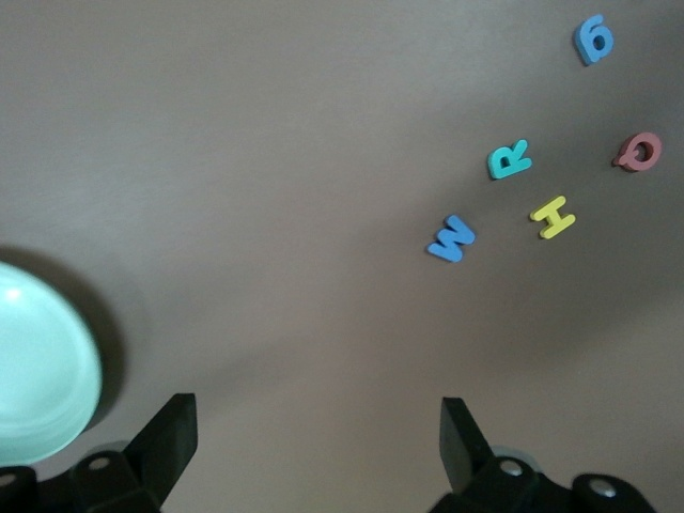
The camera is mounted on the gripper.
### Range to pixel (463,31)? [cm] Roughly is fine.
33 centimetres

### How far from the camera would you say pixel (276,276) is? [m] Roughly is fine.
0.37 metres

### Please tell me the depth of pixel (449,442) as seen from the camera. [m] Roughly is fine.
0.14 metres

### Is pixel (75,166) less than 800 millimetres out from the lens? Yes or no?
Yes

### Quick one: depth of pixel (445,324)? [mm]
397 millimetres

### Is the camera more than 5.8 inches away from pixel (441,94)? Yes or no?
Yes

